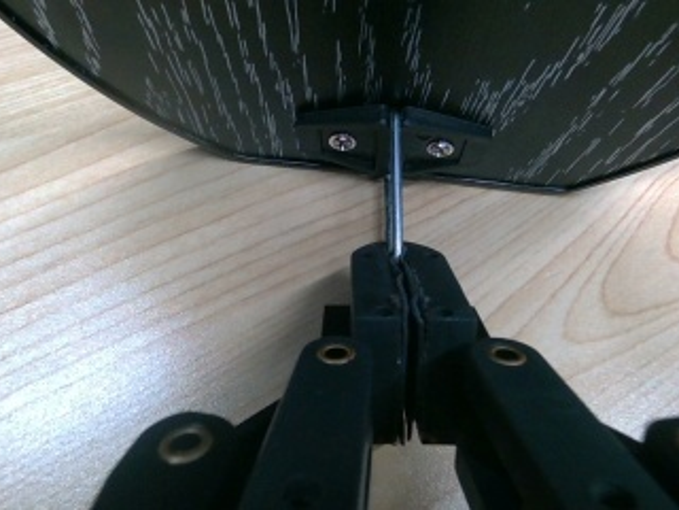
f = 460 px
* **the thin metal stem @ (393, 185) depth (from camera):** 9.9 centimetres
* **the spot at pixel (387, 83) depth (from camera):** 9.6 centimetres
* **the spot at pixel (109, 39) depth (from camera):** 9.0 centimetres
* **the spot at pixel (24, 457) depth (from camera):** 9.1 centimetres
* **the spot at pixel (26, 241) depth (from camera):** 11.7 centimetres
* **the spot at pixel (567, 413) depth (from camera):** 5.8 centimetres
